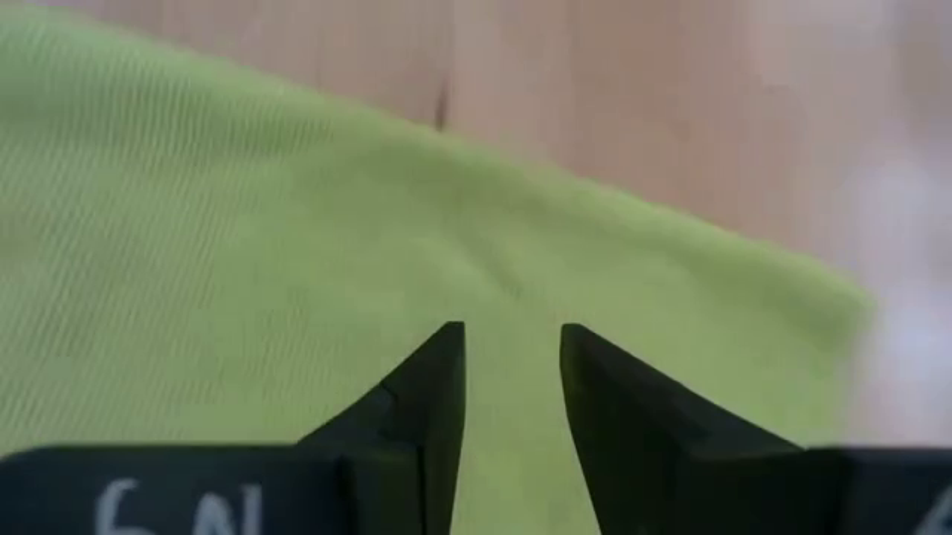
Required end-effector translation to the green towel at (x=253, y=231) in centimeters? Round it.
The green towel at (x=253, y=231) is 8 cm left, 2 cm up and 5 cm forward.
